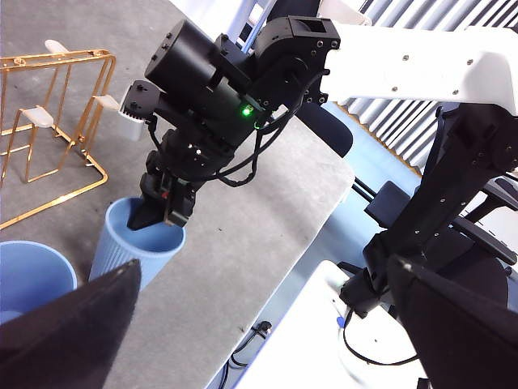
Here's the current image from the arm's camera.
Prompt: How much left-right adjustment before the fingers are lined up with the blue cup at (151,238)?
A) right: 12 cm B) left: 12 cm
Response: B

Prompt: Is the separation between the gold rack at (65,60) and the tool tip below 20 cm?
A) No B) Yes
Response: A

Prompt: Can you tell how far the blue cup at (151,238) is from the camera?
A) 41 cm B) 19 cm
Response: A

